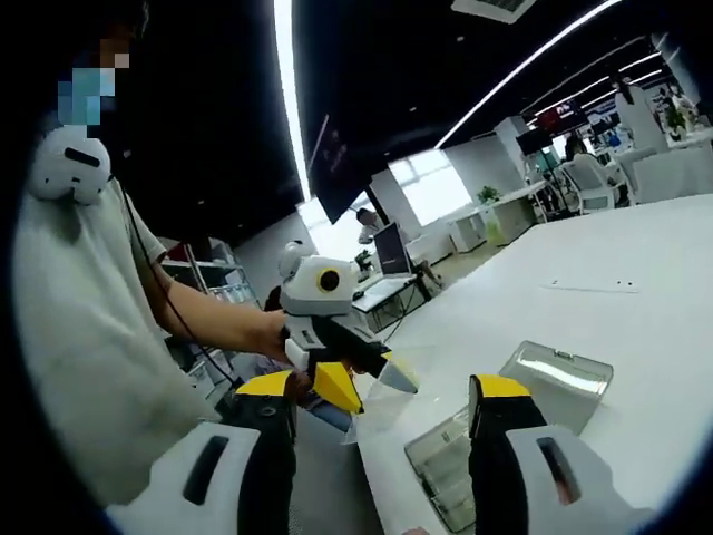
point (451,120) camera range = 385 centimeters
point (475,161) camera range = 493 centimeters
distance between point (329,148) and point (312,230) = 355 centimeters
range to point (225,266) = 234 centimeters
distance from camera to point (486,366) = 39 centimeters
point (312,230) depth from viewpoint = 429 centimeters
